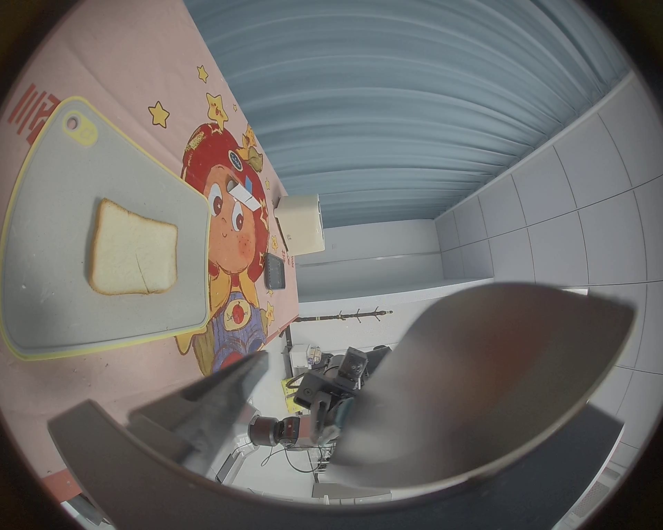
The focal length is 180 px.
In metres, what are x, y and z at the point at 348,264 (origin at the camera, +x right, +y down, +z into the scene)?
(0.282, 0.018, 2.959)

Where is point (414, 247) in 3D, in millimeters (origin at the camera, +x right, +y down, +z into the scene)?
(1447, -280, 2926)

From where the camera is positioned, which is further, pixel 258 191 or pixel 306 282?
pixel 306 282

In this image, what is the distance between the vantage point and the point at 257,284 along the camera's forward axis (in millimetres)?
427

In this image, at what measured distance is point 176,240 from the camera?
0.173 metres

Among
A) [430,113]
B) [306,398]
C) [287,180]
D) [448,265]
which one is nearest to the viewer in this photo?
[306,398]

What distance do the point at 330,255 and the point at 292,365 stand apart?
197.3cm

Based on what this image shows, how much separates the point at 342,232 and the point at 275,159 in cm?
188.9

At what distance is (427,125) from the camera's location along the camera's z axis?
36.81 inches

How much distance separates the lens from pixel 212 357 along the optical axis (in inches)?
8.77

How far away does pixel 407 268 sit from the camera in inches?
114.60

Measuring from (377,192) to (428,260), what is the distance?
1712mm

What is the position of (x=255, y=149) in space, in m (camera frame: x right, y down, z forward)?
(-0.222, -0.337, 0.448)

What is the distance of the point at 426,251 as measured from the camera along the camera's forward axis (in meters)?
2.912

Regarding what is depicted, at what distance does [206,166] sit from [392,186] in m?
1.905

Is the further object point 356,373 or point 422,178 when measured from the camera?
point 422,178

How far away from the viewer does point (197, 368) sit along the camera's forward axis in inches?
7.26

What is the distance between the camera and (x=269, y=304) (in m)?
0.498

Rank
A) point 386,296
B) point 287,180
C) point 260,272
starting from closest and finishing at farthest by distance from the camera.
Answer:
point 260,272 < point 287,180 < point 386,296

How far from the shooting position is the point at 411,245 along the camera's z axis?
2930 millimetres

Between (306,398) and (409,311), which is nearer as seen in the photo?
(306,398)

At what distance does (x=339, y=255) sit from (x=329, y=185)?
1441mm

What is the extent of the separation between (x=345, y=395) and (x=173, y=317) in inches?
9.05
